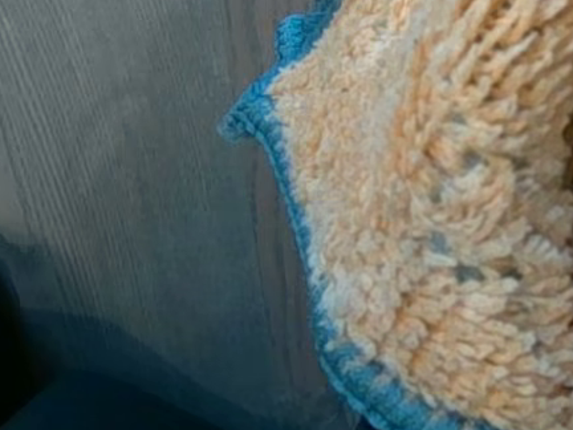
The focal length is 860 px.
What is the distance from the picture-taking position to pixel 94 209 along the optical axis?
51.2 cm

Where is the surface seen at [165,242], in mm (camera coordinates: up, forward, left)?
(-14, 512, 65)

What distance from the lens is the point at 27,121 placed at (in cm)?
49.4

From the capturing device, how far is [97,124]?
484mm

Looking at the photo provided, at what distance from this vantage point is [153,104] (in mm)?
470

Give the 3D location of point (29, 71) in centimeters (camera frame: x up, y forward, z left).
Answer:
(7.5, 47.8, 12.7)

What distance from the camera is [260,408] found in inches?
21.89

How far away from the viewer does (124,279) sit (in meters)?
0.531

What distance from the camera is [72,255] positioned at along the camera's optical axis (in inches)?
20.92

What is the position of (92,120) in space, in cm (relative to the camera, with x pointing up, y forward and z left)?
(5.1, 48.4, 9.8)

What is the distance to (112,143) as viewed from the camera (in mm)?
488

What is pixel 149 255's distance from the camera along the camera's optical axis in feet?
1.701
